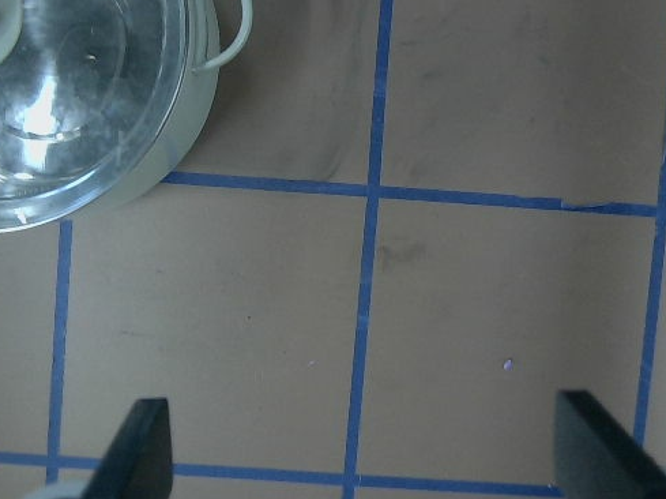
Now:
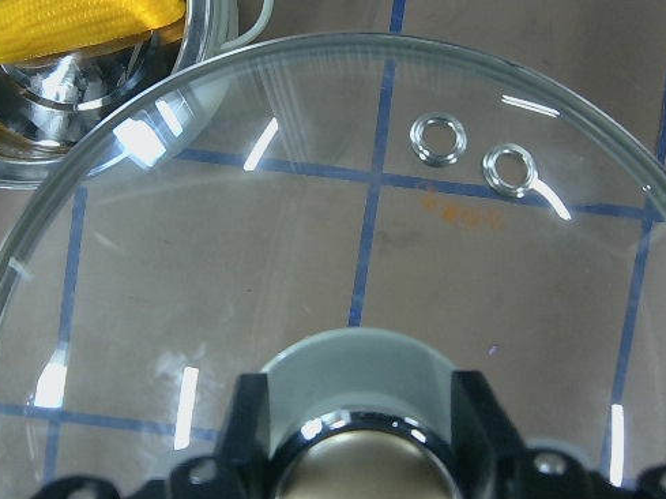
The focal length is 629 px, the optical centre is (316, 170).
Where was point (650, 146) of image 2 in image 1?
[658, 141]
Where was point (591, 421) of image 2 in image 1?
hidden
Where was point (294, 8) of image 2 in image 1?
[277, 20]
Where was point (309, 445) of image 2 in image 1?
moved
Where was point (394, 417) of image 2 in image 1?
moved
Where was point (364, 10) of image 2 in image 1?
[350, 17]
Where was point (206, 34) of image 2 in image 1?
[183, 55]
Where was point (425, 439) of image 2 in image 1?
moved
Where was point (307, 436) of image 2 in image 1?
out of view
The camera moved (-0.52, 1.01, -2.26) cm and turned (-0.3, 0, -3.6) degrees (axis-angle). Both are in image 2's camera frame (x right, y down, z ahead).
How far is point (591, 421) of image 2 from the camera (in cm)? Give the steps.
In image 1: hidden, so can't triangulate
Depth ≈ 49.3 cm
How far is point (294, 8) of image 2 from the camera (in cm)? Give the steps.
In image 1: (277, 20)
Lens distortion: small
Without the rotation = (277, 20) rotated by (0.3, 0, 3.6) degrees = (287, 14)
Shift in x = 287 - 294 = -7 px, too small to triangulate
Depth ≈ 51.9 cm
